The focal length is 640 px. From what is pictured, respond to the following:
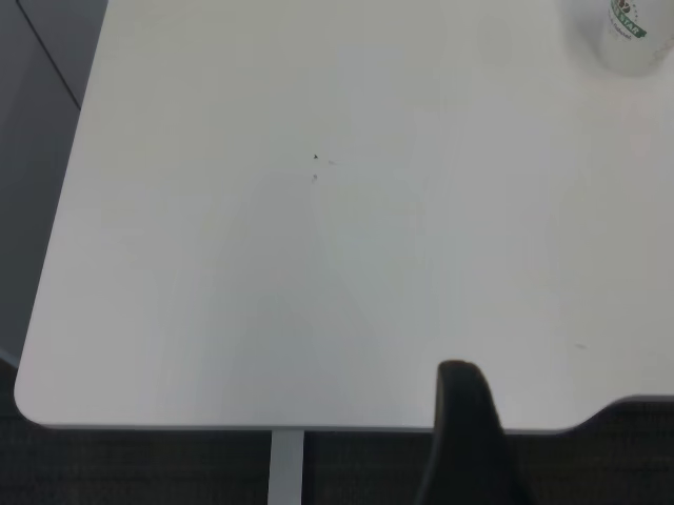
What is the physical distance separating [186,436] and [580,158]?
3.318 feet

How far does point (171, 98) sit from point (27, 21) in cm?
47.0

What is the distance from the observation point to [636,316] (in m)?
0.49

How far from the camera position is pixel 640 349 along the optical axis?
481 millimetres

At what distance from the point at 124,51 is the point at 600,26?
459 mm

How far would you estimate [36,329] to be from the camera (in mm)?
513

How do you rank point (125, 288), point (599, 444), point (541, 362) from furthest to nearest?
point (599, 444)
point (125, 288)
point (541, 362)

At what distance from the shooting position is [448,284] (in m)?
0.51

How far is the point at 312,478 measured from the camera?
48.94 inches

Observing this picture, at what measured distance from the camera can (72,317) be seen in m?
0.52

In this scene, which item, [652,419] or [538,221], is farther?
[652,419]

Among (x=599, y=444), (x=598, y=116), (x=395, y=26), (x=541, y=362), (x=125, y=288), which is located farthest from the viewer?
(x=599, y=444)

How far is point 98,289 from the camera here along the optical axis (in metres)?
0.53

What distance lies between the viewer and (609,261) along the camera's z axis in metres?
0.51

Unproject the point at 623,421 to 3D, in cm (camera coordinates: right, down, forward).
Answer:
(54.5, 31.5, 127.0)

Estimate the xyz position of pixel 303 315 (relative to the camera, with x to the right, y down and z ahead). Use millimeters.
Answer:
(-32, 43, 508)

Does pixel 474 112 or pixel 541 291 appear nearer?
pixel 541 291

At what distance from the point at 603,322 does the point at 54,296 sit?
433 mm

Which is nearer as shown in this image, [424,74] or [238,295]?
[238,295]

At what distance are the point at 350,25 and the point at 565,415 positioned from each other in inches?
16.26

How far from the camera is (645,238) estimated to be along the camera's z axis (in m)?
0.52

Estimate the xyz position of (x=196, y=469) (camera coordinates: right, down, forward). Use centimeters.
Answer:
(-29.0, 41.2, 127.5)

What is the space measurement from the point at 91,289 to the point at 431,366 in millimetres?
280
